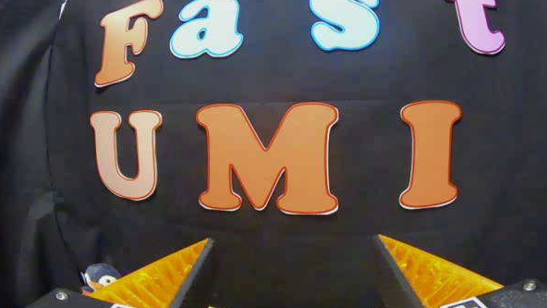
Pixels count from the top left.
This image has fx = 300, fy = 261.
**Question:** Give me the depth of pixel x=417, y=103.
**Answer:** Approximately 0.702 m.

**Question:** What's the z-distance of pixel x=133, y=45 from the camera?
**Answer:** Around 0.897 m.

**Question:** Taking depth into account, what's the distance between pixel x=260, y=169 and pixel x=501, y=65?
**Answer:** I get 0.764 m.

